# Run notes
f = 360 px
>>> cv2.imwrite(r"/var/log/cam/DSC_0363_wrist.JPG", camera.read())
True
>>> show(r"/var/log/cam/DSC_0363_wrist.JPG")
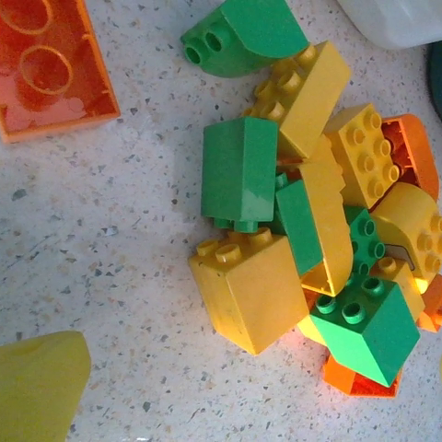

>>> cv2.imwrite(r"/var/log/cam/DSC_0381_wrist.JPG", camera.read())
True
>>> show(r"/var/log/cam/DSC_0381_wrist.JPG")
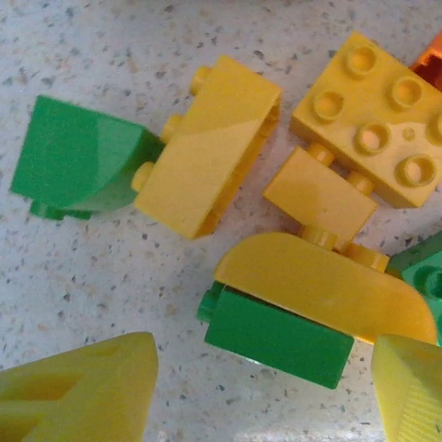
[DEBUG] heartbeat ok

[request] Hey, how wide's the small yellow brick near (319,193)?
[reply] 19 millimeters
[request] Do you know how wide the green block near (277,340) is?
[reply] 16 millimeters
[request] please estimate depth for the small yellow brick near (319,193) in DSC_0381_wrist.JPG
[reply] 110 millimeters
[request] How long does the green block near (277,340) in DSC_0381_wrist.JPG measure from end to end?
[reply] 42 millimeters
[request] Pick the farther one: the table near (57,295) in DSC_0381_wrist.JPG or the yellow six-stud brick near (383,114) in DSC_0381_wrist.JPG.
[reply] the table
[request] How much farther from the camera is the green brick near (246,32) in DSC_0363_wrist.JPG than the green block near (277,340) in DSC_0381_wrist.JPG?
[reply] 30 millimeters
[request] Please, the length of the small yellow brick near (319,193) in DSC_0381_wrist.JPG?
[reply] 31 millimeters
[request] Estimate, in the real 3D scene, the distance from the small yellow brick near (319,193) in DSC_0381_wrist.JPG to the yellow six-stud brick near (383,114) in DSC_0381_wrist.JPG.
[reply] 30 millimeters
